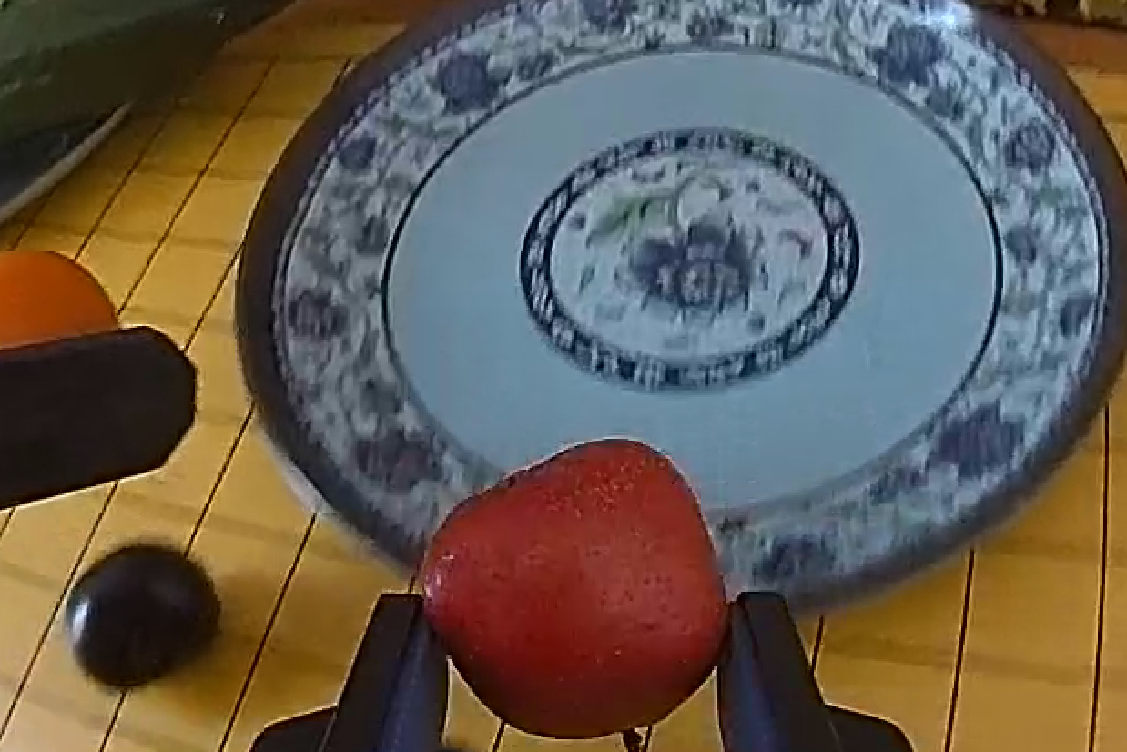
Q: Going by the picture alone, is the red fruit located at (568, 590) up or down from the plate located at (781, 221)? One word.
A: down
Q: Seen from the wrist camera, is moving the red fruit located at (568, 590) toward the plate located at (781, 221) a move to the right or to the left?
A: right
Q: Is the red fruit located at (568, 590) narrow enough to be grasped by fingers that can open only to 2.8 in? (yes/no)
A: Yes.
